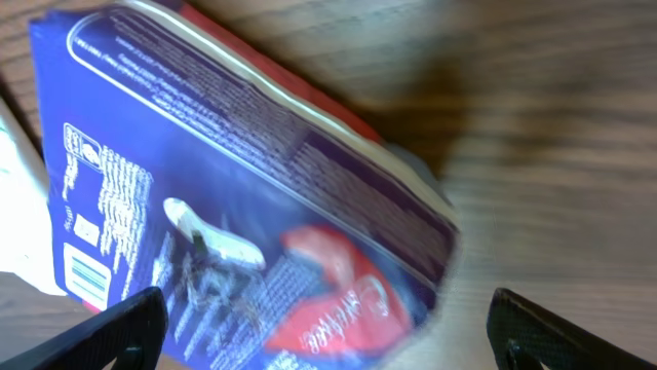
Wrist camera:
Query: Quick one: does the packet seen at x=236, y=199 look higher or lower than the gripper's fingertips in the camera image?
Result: In the camera image, the packet seen at x=236, y=199 appears higher than the gripper's fingertips.
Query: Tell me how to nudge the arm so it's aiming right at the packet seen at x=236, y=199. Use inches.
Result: It needs 1.0 inches to the left and 1.1 inches up.
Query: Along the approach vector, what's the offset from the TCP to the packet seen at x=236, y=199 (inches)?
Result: 0.4 inches more.
